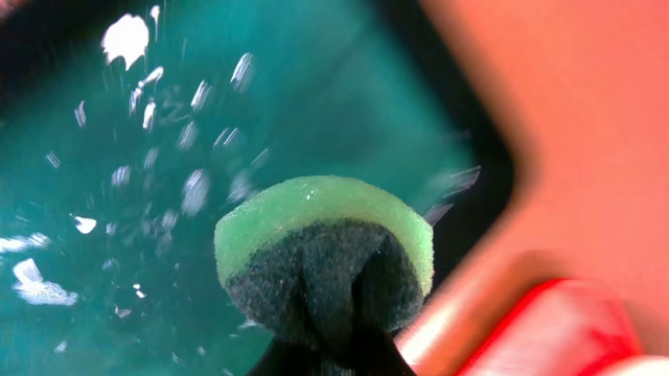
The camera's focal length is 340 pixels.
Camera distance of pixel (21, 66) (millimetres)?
119

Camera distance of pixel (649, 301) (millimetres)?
275

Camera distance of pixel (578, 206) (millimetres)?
227

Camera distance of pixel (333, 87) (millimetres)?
157

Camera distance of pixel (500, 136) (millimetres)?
194

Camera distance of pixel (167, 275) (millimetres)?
148

